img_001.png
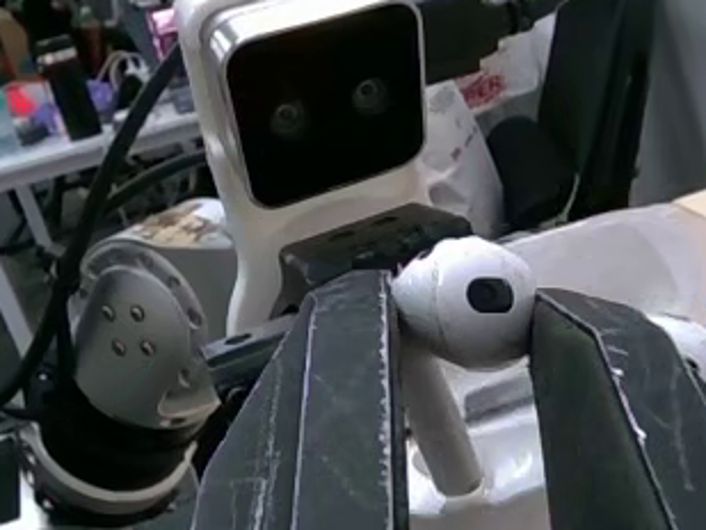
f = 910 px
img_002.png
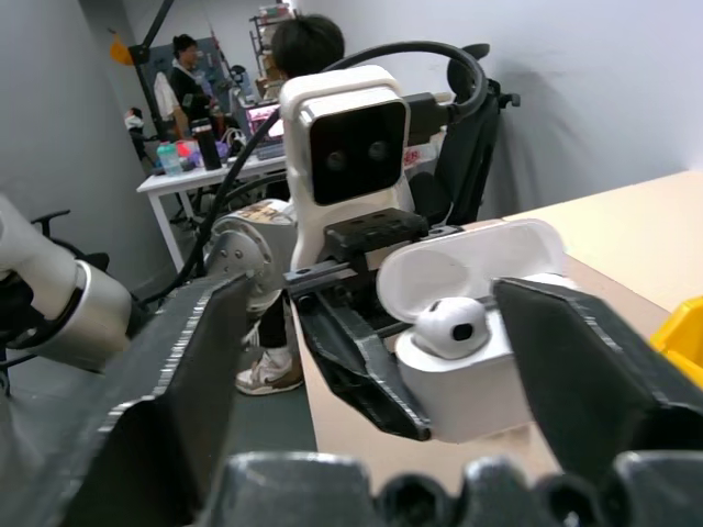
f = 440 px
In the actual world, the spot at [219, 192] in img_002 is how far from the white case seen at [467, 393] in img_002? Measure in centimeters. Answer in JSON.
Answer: {"estimate_cm": 21.4}
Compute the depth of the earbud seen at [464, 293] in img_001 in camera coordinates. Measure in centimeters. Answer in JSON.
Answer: {"estimate_cm": 10.2}
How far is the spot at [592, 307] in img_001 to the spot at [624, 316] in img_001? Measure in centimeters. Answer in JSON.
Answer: {"estimate_cm": 0.4}
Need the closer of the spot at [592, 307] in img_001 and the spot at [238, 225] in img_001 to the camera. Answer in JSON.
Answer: {"estimate": "spot at [592, 307] in img_001"}
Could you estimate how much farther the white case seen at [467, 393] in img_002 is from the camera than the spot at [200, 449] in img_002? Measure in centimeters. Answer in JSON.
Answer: {"estimate_cm": 3.3}
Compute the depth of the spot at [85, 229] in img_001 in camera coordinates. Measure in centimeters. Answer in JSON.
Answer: {"estimate_cm": 27.3}
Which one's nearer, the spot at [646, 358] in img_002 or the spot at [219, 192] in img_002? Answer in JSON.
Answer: {"estimate": "spot at [646, 358] in img_002"}
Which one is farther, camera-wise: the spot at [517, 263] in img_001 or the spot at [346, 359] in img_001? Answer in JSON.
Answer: {"estimate": "spot at [517, 263] in img_001"}
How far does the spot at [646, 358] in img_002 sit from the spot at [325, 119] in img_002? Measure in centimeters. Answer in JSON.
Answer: {"estimate_cm": 12.1}
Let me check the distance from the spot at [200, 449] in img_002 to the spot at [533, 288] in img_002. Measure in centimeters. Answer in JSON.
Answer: {"estimate_cm": 7.0}
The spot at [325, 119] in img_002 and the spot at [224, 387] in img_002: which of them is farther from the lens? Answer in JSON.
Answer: {"estimate": "spot at [325, 119] in img_002"}
